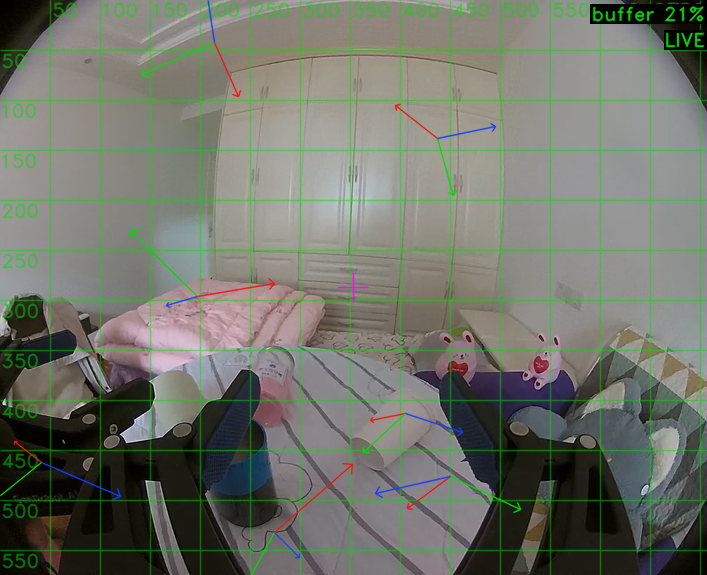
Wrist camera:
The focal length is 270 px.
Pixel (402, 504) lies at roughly 0.23 metres from the camera.
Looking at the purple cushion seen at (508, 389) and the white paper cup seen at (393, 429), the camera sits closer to the white paper cup.
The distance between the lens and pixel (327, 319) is 2.16 metres.
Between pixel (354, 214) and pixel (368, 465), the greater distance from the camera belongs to pixel (354, 214).
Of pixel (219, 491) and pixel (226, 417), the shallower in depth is pixel (226, 417).
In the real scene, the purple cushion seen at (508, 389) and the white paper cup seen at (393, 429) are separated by 0.57 metres, point to point.
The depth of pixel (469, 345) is 0.67 metres.
